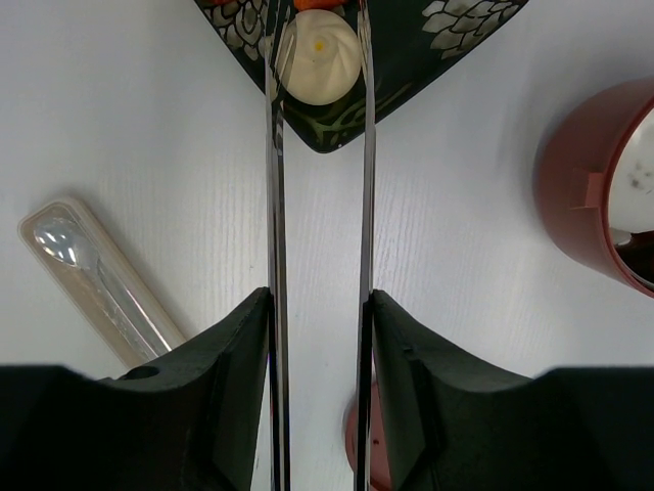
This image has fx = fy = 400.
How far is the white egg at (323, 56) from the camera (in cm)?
26.9
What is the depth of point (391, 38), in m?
0.281
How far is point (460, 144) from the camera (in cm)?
31.0
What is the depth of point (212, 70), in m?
0.290
